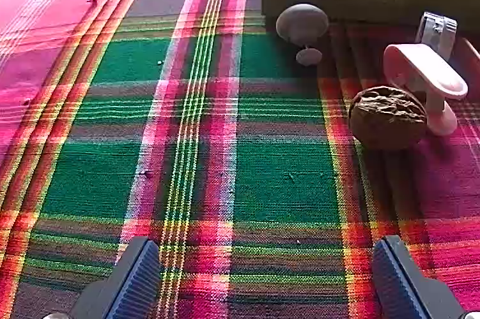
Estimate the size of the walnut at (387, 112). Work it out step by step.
Physical size ≈ 2.4 cm
Endpoints: (385, 150), (390, 86)
Size in the image = √((390 - 385)² + (150 - 86)²) = 64 px
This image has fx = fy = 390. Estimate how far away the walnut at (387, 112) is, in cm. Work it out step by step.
Distance = focal length × physical size / size in the image = 390 × 2.4 / 64 = 14.6 cm
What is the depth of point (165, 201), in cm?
13.8
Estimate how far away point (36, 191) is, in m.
0.139
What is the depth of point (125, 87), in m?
0.180
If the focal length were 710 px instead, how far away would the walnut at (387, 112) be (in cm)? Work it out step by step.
Distance = focal length × physical size / size in the image = 710 × 2.4 / 64 = 26.6 cm
